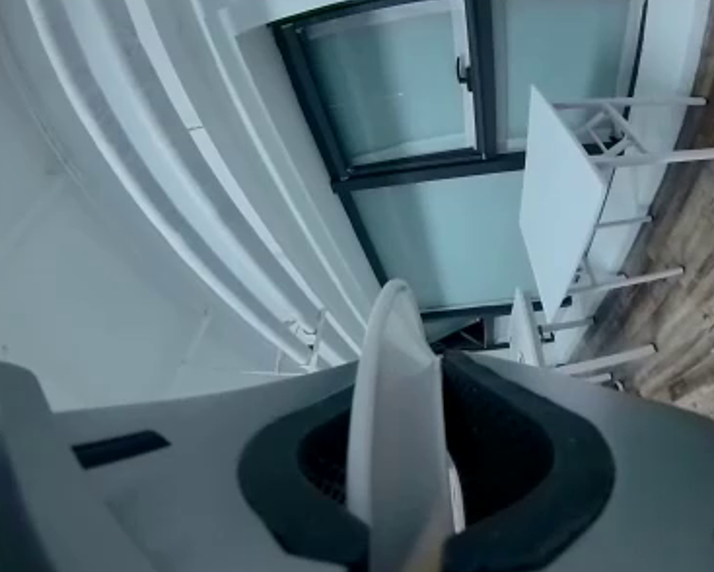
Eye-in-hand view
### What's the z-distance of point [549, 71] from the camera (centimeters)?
91.3 cm

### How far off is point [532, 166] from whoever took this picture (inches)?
38.7 in

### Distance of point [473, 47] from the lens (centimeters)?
88.7 cm

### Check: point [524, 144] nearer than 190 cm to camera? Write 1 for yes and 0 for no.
1

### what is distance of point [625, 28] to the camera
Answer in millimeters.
618 mm

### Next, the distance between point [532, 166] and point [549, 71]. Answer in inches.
20.6 in

